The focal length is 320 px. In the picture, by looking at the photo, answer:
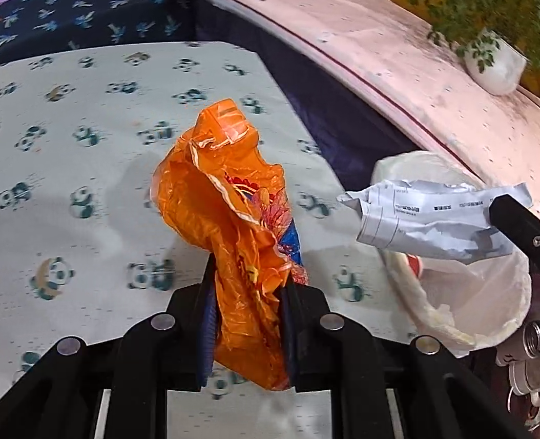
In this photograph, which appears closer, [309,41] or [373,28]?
[309,41]

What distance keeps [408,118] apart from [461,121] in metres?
0.118

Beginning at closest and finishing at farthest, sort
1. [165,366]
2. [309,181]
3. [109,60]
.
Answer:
[165,366] < [309,181] < [109,60]

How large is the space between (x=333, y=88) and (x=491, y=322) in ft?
1.642

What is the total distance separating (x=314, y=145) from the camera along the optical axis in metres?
0.347

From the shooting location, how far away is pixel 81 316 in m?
0.186

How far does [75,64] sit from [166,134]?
0.190 m

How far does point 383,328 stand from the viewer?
24.0cm

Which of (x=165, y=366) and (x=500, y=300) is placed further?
(x=500, y=300)

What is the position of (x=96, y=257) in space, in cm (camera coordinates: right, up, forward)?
(-12.9, -3.2, 21.1)

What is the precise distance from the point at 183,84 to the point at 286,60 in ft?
1.214

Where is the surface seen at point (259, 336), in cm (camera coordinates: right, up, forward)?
(-0.3, -3.8, 9.9)

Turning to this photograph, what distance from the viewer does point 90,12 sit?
466 mm

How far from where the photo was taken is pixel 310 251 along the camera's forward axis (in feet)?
0.865

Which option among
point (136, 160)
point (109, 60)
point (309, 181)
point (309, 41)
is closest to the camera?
point (136, 160)

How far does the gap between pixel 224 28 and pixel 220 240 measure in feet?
2.462

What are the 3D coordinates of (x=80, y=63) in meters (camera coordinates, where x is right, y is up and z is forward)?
(-0.247, 0.198, 0.320)

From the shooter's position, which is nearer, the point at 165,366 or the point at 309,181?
the point at 165,366

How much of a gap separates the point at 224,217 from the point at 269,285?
0.028m

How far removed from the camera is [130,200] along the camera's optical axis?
0.245 meters

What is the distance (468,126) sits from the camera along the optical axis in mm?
428

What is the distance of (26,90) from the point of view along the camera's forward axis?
276mm

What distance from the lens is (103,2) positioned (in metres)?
0.499
